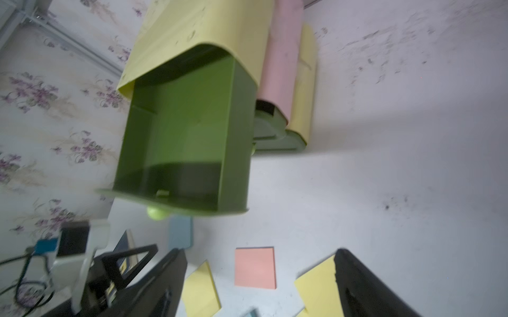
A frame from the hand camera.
best vertical move in the frame to get closer to the pink sticky note seen at (254, 261): down
Relative to the light blue sticky note seen at (180, 222), the gripper is on the right.
